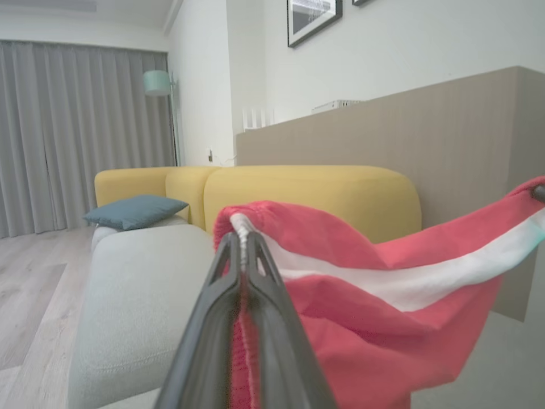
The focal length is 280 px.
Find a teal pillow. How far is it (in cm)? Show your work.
Pixel: (137, 212)
Edges: (95, 223), (181, 201)
Apparent size = sqrt((181 - 95)^2 + (223 - 201)^2) = 89 px
Real size ≈ 52.3 cm
Distance = focal length * real size / apparent size = 280 * 52.3 / 89 = 164.5 cm
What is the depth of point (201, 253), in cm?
108.3
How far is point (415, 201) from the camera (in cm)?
73.5
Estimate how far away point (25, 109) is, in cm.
286.7
